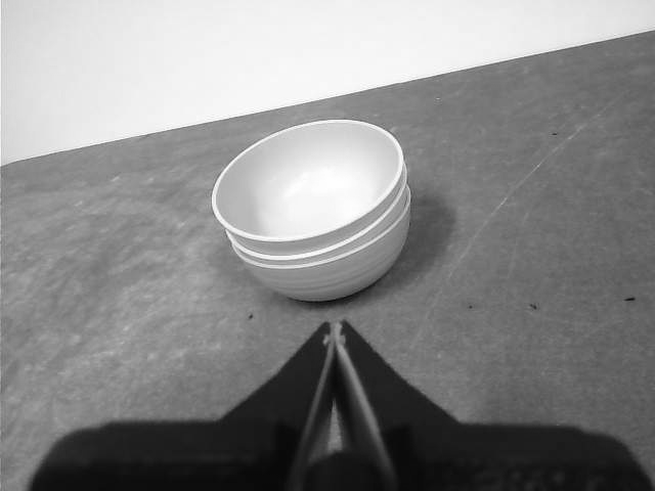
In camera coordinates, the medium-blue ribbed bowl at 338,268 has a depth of 289 millimetres.
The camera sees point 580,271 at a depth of 298 millimetres.
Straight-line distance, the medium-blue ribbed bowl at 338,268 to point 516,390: 120 millimetres.
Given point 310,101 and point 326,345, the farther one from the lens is point 310,101.
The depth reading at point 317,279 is 294 millimetres.
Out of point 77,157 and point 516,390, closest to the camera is point 516,390.
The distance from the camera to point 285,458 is 64 millimetres.
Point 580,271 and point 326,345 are 246 millimetres apart.
